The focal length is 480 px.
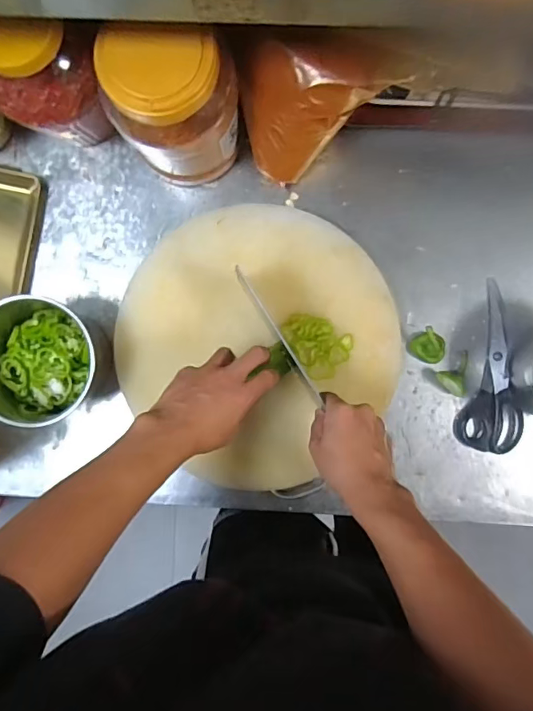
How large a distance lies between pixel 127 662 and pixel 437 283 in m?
0.555

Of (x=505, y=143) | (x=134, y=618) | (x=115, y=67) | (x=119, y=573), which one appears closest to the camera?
(x=134, y=618)

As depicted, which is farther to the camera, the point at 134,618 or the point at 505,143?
the point at 505,143

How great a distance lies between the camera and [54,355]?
0.606m

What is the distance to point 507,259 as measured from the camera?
63.3 cm

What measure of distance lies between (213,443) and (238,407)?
0.043 m

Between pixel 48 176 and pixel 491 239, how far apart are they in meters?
0.619

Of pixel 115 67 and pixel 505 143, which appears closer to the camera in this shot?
pixel 115 67

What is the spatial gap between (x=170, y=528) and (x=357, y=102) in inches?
48.32

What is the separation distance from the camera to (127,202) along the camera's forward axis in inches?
26.04

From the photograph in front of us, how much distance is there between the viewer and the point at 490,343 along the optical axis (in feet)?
2.085

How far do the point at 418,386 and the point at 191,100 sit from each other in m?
0.441

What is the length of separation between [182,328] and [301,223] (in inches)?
8.17

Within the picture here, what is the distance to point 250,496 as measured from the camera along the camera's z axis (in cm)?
66.0

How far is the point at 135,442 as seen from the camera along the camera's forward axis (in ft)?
1.396

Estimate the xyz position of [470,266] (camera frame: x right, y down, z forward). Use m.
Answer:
(0.275, -0.120, 0.641)

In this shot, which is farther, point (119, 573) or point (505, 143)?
point (119, 573)

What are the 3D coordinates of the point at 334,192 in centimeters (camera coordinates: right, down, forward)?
(9.4, -22.3, 65.1)

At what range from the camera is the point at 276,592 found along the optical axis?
43.2 centimetres

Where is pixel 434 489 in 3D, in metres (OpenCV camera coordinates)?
(0.228, 0.181, 0.643)

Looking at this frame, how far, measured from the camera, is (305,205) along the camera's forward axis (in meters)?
0.650

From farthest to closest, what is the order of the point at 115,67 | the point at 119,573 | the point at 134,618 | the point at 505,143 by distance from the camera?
1. the point at 119,573
2. the point at 505,143
3. the point at 115,67
4. the point at 134,618

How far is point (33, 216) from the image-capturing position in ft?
2.185
